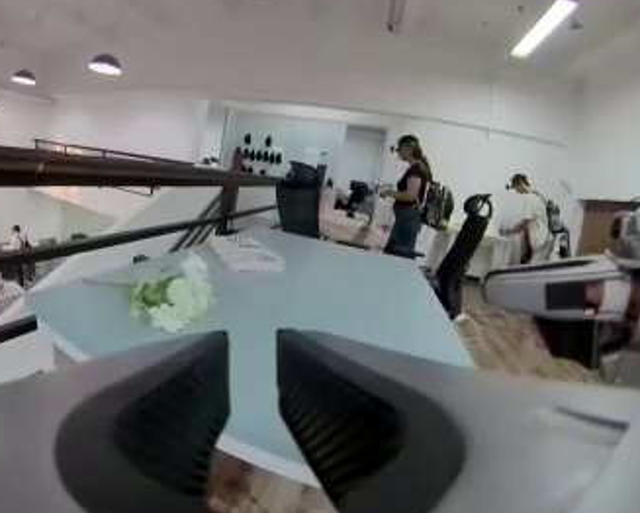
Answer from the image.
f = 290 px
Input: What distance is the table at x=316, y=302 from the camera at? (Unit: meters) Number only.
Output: 0.74
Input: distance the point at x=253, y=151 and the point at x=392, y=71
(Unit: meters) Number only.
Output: 2.90
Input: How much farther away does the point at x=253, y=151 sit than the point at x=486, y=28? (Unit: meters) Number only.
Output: 2.35
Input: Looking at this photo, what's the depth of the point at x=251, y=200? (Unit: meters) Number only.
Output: 4.43
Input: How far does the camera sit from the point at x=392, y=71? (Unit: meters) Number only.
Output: 3.35
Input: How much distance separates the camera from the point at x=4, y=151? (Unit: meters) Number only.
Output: 0.33
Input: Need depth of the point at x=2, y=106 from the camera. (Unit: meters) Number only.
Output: 2.90
